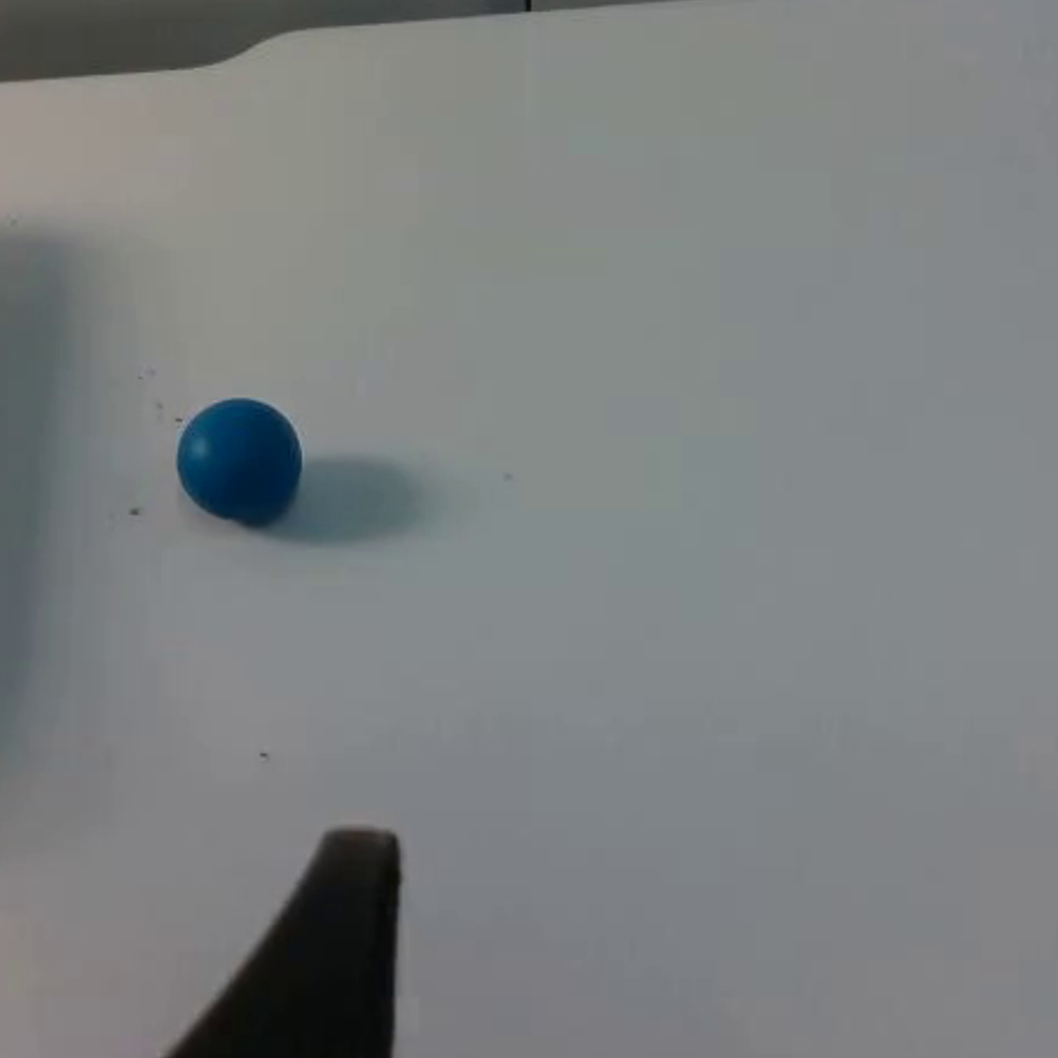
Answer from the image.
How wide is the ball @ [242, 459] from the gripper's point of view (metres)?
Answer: Somewhere near 0.042 metres.
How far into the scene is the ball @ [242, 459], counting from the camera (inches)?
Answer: About 18.0 inches.
